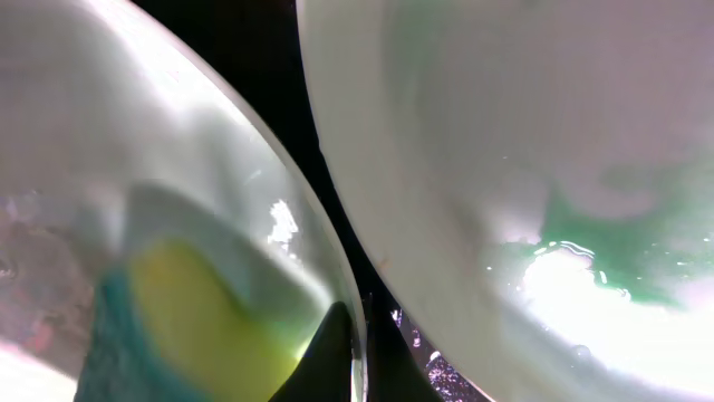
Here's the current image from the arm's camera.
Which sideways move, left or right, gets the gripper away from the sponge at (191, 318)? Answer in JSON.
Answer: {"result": "right"}
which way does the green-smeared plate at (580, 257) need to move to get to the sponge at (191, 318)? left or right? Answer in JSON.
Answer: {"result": "left"}
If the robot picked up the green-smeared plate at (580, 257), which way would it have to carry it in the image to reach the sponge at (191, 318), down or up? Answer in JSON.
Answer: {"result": "down"}
